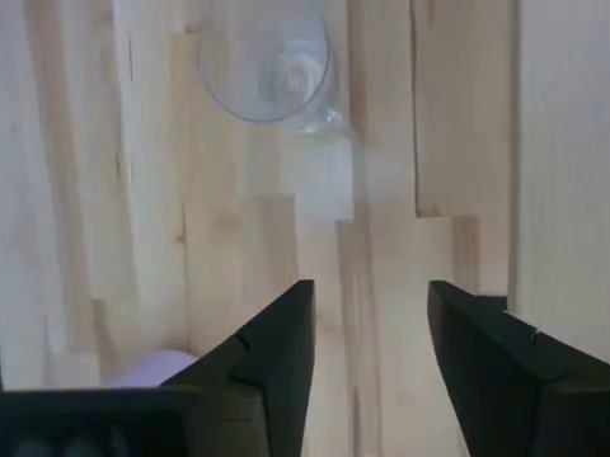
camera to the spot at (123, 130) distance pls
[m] 0.334 meters.
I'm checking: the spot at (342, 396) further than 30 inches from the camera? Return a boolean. False
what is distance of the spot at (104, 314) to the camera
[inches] 14.0 inches.
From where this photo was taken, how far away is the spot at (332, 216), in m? 0.301 meters.
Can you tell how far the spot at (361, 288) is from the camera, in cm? 30.1 centimeters.
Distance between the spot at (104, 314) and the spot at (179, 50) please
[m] 0.219 meters.
